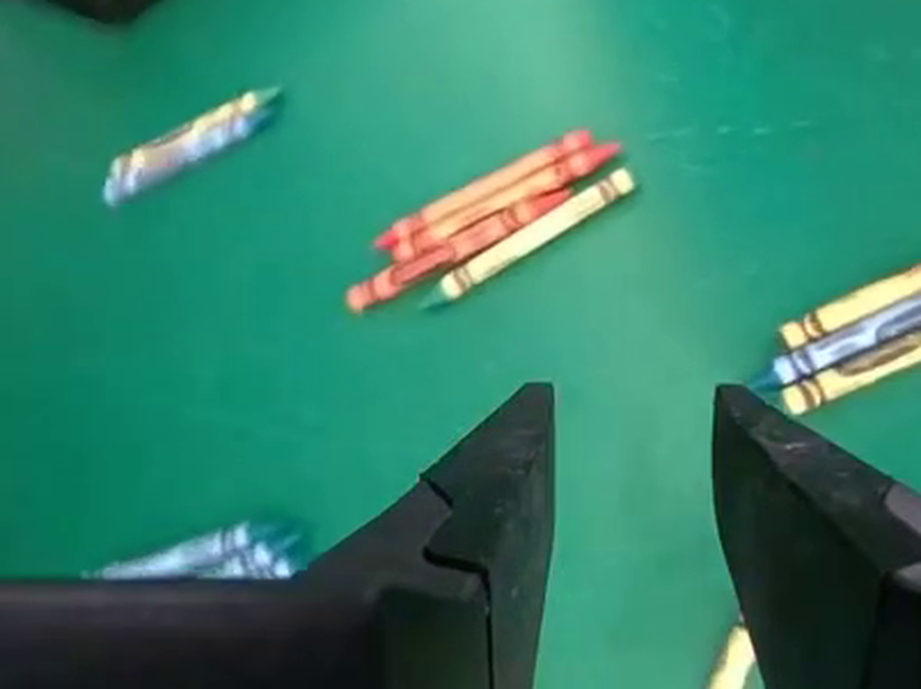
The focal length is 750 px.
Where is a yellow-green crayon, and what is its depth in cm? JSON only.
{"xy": [589, 202], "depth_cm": 26.3}
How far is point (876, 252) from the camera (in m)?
0.235
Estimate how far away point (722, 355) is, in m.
0.241
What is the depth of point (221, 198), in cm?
32.5
